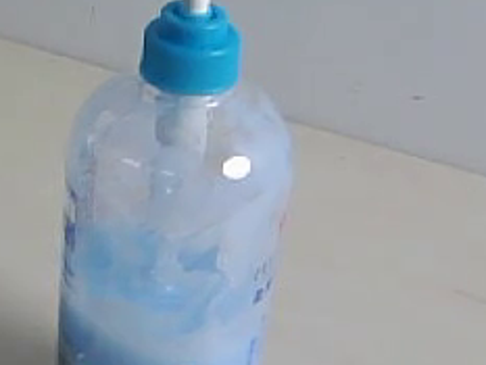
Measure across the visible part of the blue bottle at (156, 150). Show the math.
Actual span: about 8.3 cm
Edge pixels: (69, 145), (291, 158)
Apparent span = sqrt((291 - 69)^2 + (158 - 145)^2) = 222 px
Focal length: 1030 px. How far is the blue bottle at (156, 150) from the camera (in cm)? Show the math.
Depth = focal length * actual span / apparent span = 1030 * 8.3 / 222 = 38.5 cm
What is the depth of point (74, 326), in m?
0.408
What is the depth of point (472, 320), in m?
0.575
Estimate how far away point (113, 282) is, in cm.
38.4
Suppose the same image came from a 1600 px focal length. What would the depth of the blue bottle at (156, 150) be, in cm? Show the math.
Depth = focal length * actual span / apparent span = 1600 * 8.3 / 222 = 59.8 cm
